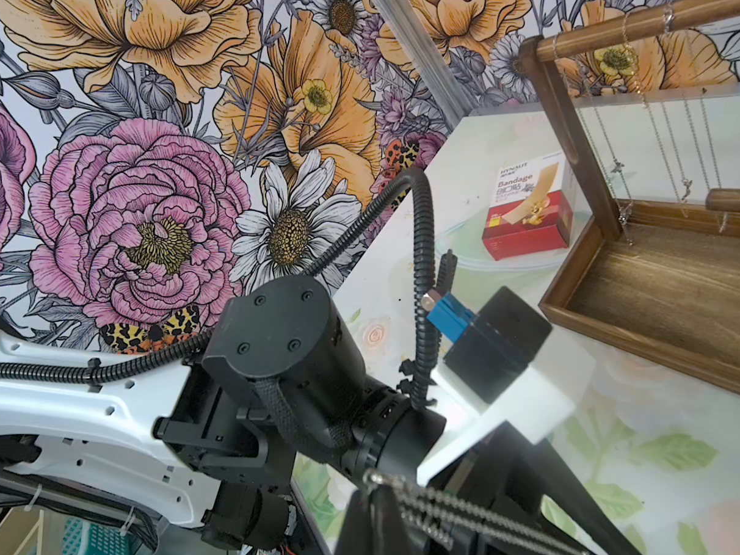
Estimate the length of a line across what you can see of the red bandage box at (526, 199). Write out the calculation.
Physical size ≈ 13.3 cm
Opposite edges: (520, 162), (536, 252)
Size in pixels = √((536 − 520)² + (252 − 162)²) = 91 px
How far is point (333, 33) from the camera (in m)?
0.766
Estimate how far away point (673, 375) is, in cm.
37.6
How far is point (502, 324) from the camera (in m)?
0.151
